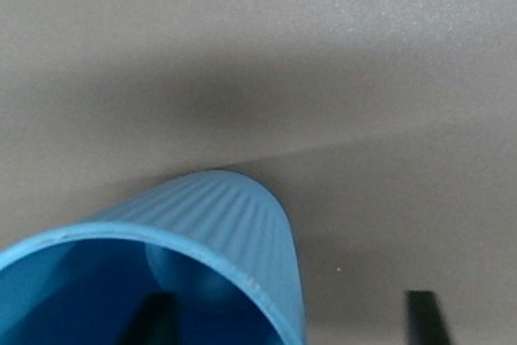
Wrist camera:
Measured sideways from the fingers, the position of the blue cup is 2.7in left.
